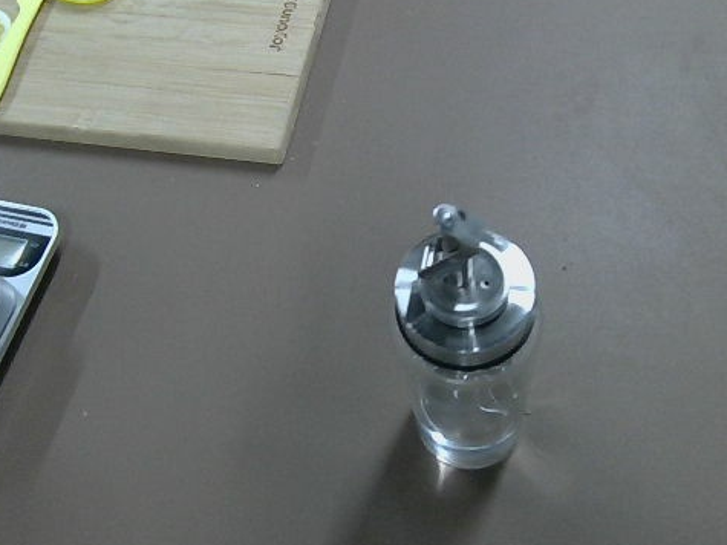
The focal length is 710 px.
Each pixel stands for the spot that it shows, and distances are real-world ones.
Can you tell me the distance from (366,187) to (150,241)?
0.146m

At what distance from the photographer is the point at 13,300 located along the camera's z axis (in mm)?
434

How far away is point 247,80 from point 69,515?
300 millimetres

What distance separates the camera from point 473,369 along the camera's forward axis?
25.3 cm

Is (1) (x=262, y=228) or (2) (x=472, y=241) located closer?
(2) (x=472, y=241)

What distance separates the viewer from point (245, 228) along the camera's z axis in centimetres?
46.8

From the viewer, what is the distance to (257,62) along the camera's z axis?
1.673ft

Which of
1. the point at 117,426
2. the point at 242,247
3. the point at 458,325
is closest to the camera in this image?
the point at 458,325

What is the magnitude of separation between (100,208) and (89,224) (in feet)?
0.042

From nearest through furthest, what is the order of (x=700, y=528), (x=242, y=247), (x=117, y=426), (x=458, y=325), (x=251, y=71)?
(x=458, y=325) < (x=700, y=528) < (x=117, y=426) < (x=242, y=247) < (x=251, y=71)

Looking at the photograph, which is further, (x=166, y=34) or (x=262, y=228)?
(x=166, y=34)

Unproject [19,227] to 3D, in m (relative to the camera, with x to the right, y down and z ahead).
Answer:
(-0.219, -0.028, 0.462)

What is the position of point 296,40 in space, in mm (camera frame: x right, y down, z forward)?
(-48, -166, 515)

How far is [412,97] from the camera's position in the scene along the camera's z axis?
0.501 meters

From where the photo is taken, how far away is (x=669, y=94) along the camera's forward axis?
1.562ft

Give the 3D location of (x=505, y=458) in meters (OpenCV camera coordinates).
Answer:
(0.078, 0.102, 0.381)

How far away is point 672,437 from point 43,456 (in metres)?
0.355

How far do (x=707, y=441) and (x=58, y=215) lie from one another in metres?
0.429

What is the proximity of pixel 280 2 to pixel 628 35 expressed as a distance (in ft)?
0.832

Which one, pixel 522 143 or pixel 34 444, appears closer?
pixel 34 444

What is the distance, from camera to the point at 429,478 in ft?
1.251

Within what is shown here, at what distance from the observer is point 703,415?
1.241ft

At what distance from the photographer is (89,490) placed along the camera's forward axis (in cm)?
40.1
